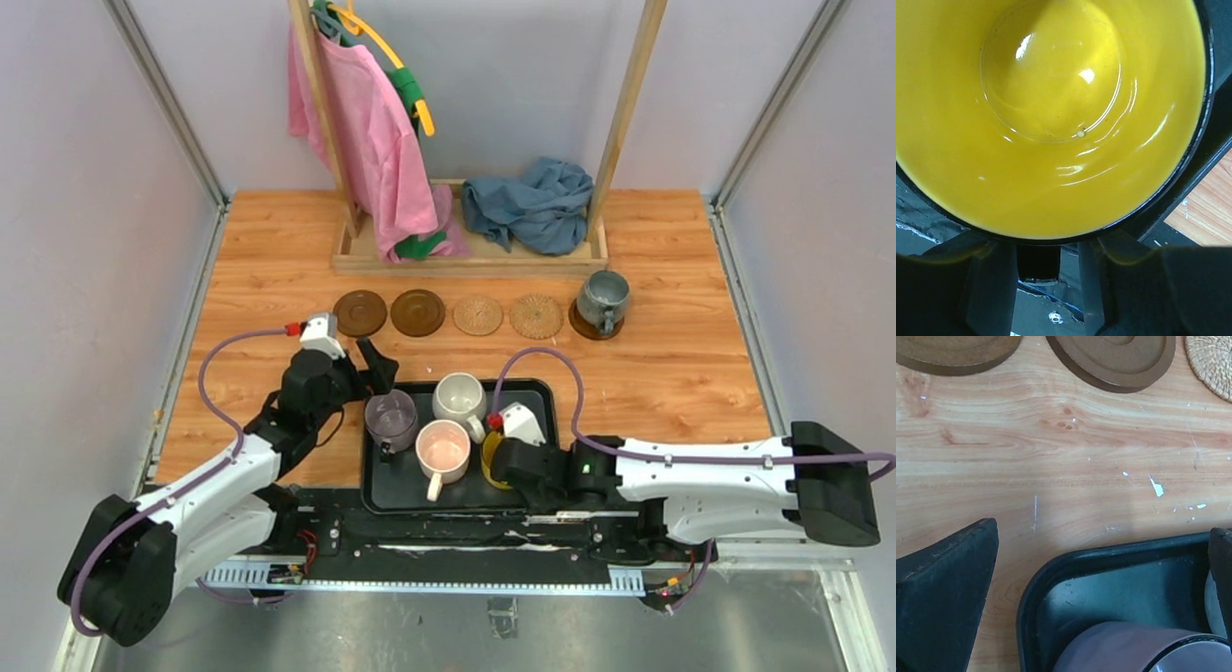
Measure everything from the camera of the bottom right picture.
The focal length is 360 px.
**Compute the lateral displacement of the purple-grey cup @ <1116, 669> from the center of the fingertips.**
0.7 cm to the right

